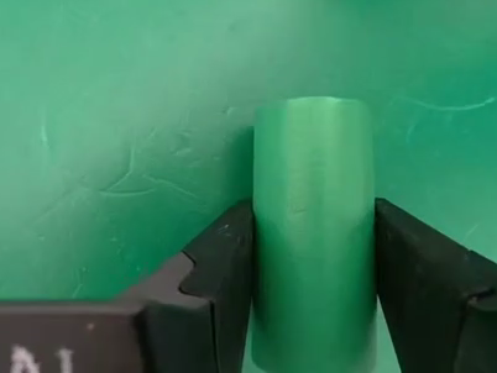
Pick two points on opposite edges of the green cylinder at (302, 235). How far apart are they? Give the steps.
Real size ≈ 2.6 cm
Endpoints: (257, 235), (372, 235)
Apparent size = 372 - 257 = 115 px
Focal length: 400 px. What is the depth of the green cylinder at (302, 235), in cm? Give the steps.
Distance = focal length * real size / apparent size = 400 * 2.6 / 115 = 9.0 cm
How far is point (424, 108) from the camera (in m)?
0.130
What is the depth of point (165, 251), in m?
0.101
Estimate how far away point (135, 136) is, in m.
0.102
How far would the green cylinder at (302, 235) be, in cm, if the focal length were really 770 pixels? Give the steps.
Distance = focal length * real size / apparent size = 770 * 2.6 / 115 = 17.4 cm
